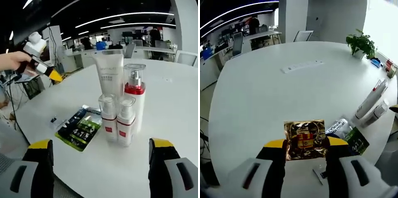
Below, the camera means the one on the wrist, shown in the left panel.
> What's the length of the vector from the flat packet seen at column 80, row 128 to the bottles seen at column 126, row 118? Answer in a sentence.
Taking depth into account, the flat packet seen at column 80, row 128 and the bottles seen at column 126, row 118 are 0.166 m apart.
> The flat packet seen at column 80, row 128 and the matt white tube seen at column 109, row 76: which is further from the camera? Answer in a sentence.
Between the flat packet seen at column 80, row 128 and the matt white tube seen at column 109, row 76, the one lying at greater depth is the flat packet.
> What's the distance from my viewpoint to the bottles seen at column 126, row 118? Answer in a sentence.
The camera sees the bottles seen at column 126, row 118 at a depth of 0.157 m.
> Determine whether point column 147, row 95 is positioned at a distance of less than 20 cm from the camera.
No
